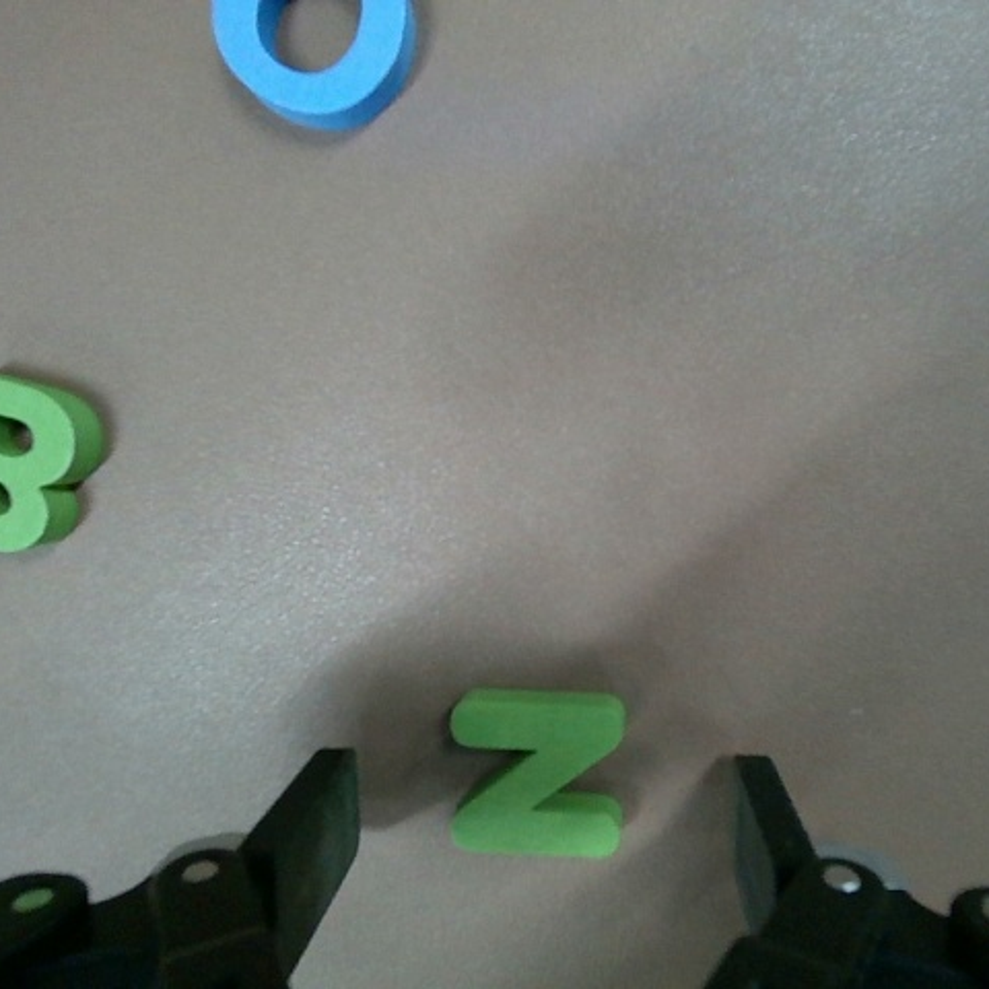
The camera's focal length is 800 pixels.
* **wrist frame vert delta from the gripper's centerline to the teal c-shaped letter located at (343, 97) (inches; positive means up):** 5
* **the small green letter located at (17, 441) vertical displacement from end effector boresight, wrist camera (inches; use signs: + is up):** 3
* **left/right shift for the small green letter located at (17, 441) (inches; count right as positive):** -4
